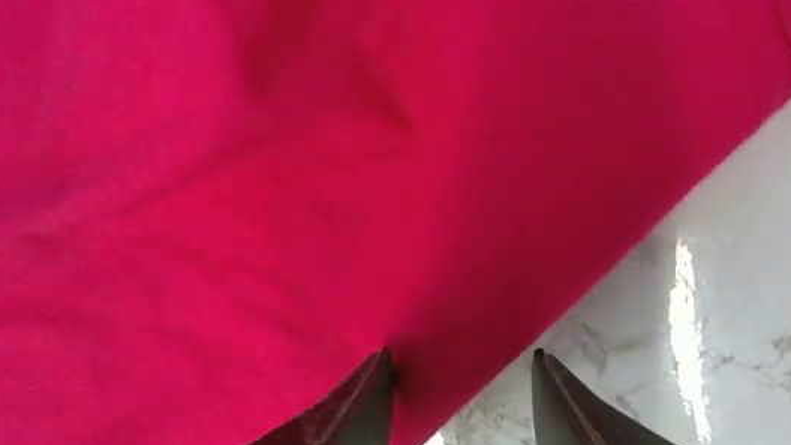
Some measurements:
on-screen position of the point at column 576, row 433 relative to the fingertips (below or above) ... Below.
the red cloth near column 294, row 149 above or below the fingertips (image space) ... Above.
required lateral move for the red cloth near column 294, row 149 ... Left.
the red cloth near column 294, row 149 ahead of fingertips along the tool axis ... 43mm.
